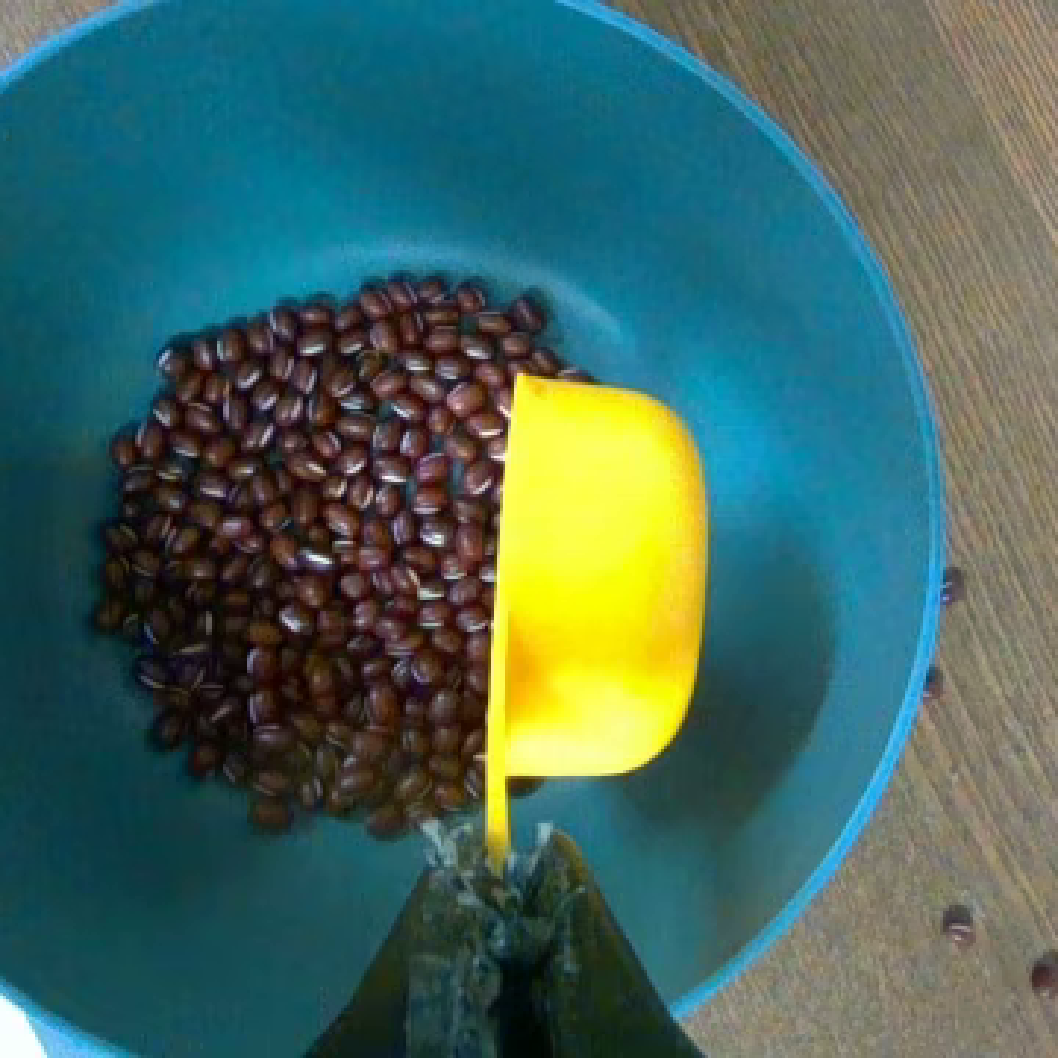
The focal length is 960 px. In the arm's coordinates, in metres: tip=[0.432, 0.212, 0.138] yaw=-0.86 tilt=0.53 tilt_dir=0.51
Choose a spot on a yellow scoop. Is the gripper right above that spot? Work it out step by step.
Yellow scoop: at (598, 618)
Spot straight below the gripper: (466, 744)
Offset right in the image ≈ 0.014 m
Offset up in the image ≈ 0.025 m
Image right, in the arm's axes = (cos(yaw), sin(yaw)) = (cos(-0.86), sin(-0.86)) = (0.652, -0.758)
Image up, in the arm's axes = (-sin(yaw), cos(yaw)) = (0.758, 0.652)
Move = offset right × image right + offset up × image up = 0.014 × (0.652, -0.758) + 0.025 × (0.758, 0.652) = (0.028, 0.006) m
New position = tip + move = (0.432, 0.212) + (0.028, 0.006) = (0.460, 0.218) m
Distance to move = √(0.028² + 0.006²) = 0.029 m
Lined up (within 0.02 m)? 0.029 ≥ 0.02, so no
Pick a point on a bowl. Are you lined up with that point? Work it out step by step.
Bowl: at (239, 151)
Spot straight below the gripper: (466, 744)
Offset right in the image ≈ -0.043 m
Offset up in the image ≈ 0.108 m
Image right, in the arm's axes = (cos(yaw), sin(yaw)) = (cos(-0.86), sin(-0.86)) = (0.652, -0.758)
Image up, in the arm's axes = (-sin(yaw), cos(yaw)) = (0.758, 0.652)
Move = offset right × image right + offset up × image up = -0.043 × (0.652, -0.758) + 0.108 × (0.758, 0.652) = (0.054, 0.103) m
New position = tip + move = (0.432, 0.212) + (0.054, 0.103) = (0.486, 0.315) m
Distance to move = √(0.054² + 0.103²) = 0.116 m
Lined up (within 0.02 m)? 0.116 ≥ 0.02, so no
